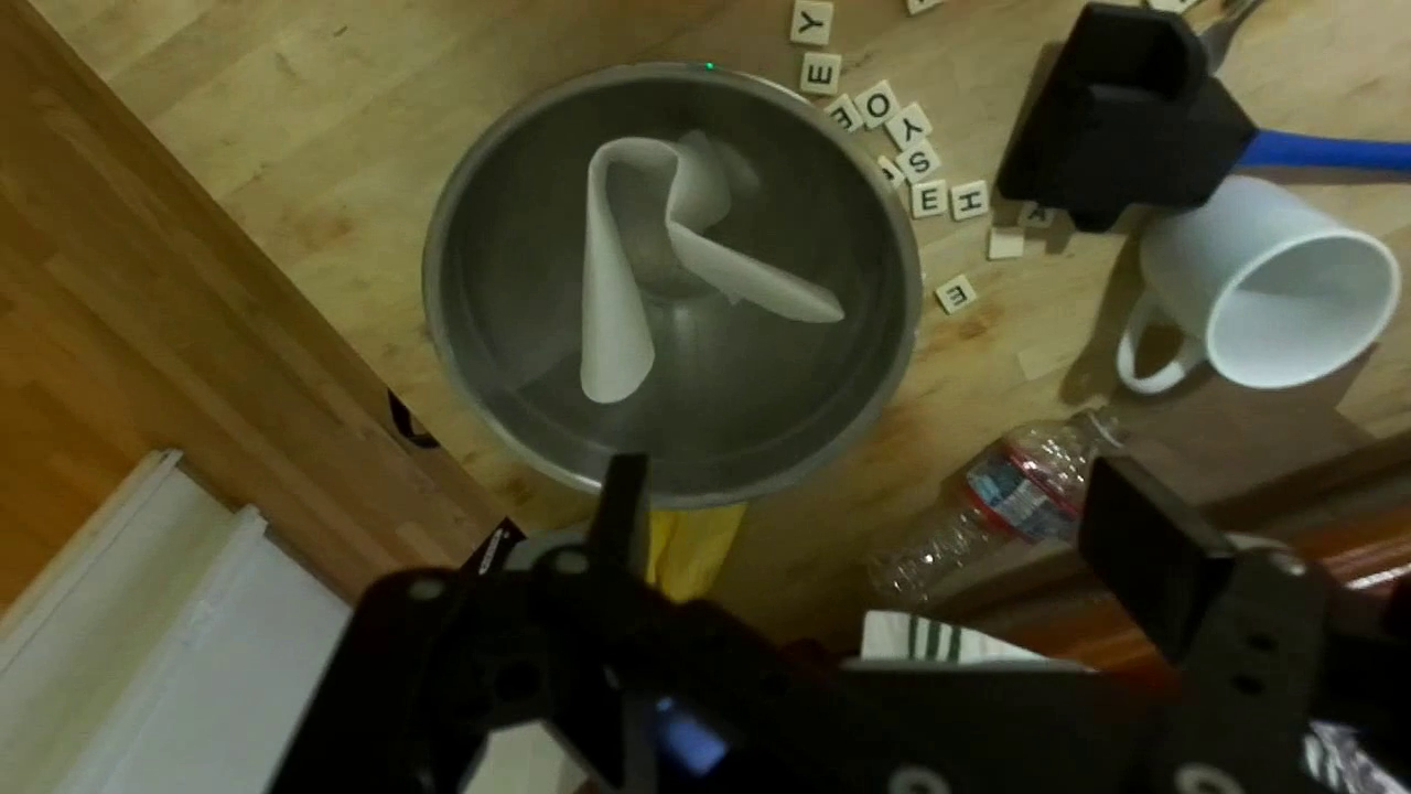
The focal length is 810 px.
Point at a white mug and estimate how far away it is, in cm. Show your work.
Pixel: (1289, 299)
Opposite edges: (1253, 178), (1260, 390)
Span in the image = sqrt((1260 - 1253)^2 + (390 - 178)^2) = 212 px
True span ≈ 10.4 cm
Depth = focal length * true span / span in the image = 810 * 10.4 / 212 = 39.7 cm
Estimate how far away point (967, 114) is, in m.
0.41
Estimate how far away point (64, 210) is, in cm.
149.9
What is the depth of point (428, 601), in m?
0.10
